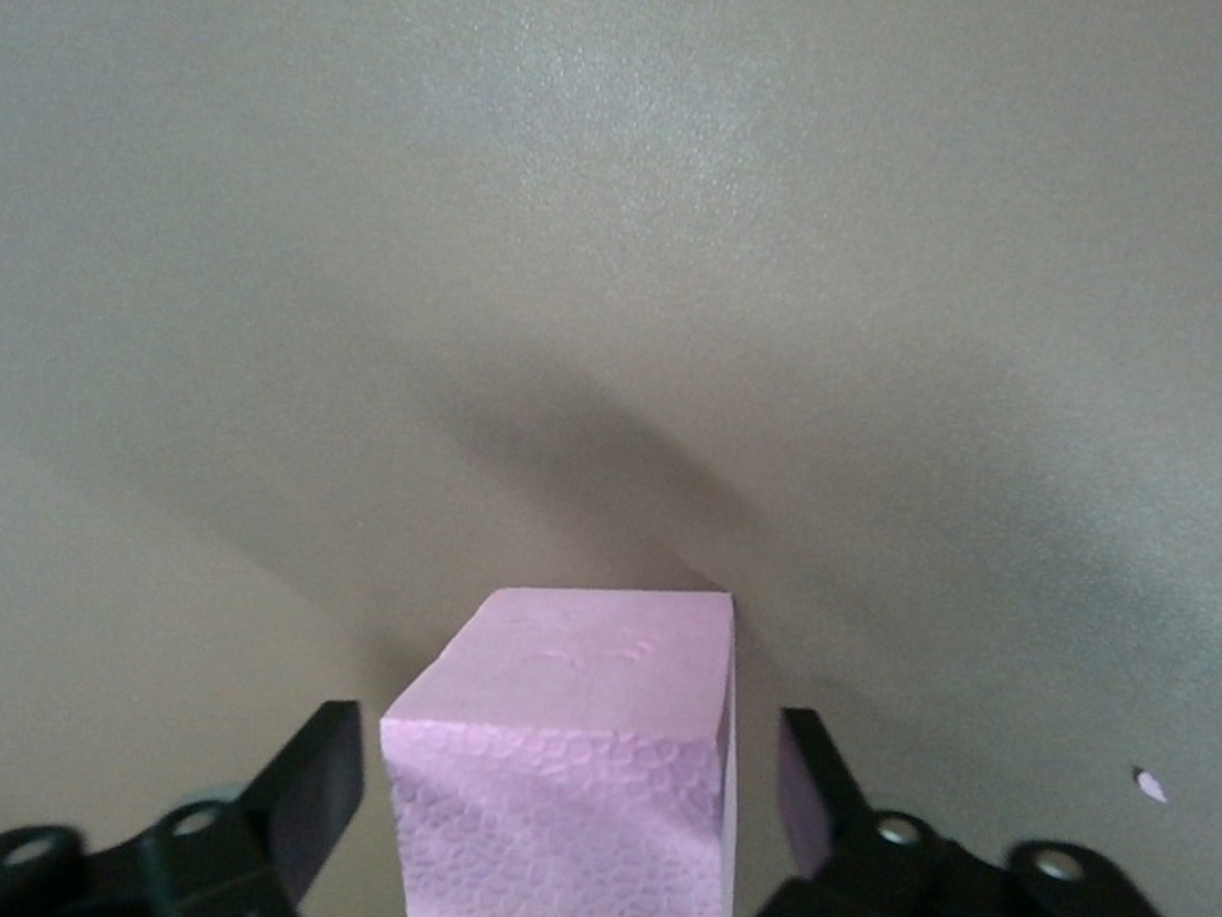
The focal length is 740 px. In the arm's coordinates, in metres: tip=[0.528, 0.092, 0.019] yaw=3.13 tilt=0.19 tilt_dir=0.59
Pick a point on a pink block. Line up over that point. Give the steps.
Pink block: pixel (573, 746)
Going straight down, the gripper lands at: (570, 746)
Gap right in the picture: about 0.010 m
Gap up in the picture: about 0.025 m
Picture right, in the arm's axes = (cos(yaw), sin(yaw)) = (cos(3.13), sin(3.13)) = (-1.000, 0.012)
Picture up, in the arm's axes = (-sin(yaw), cos(yaw)) = (-0.012, -1.000)
Move = gap right * picture right + gap up * picture up = 0.010 * (-1.000, 0.012) + 0.025 * (-0.012, -1.000) = (-0.010, -0.025) m
New position = tip + move = (0.528, 0.092) + (-0.010, -0.025) = (0.518, 0.067) m
Distance to move = sqrt((-0.010)^2 + (-0.025)^2) = 0.027 m
Lined up before moving (within 0.02 m)? 0.027 >= 0.02, so no
